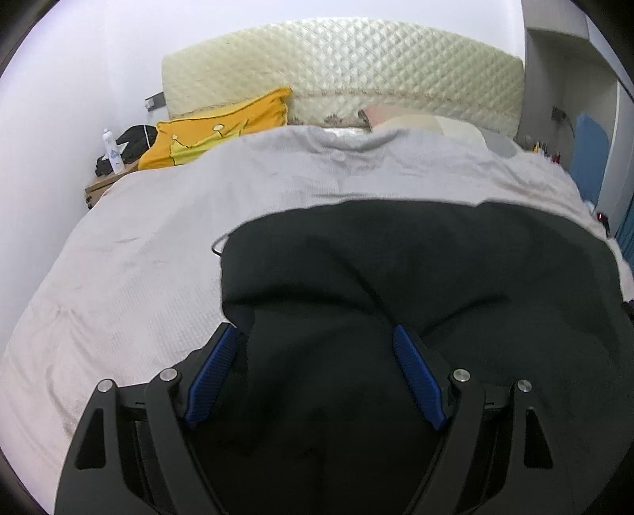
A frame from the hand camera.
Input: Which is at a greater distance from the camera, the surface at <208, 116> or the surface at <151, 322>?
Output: The surface at <208, 116>
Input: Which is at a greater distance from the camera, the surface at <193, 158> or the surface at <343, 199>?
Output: The surface at <193, 158>
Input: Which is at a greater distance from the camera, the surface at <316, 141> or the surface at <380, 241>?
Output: The surface at <316, 141>
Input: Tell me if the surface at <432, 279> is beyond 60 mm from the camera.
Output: Yes
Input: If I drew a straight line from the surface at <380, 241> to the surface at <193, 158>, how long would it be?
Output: Around 797 mm
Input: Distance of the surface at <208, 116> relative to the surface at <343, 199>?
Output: Around 796 mm
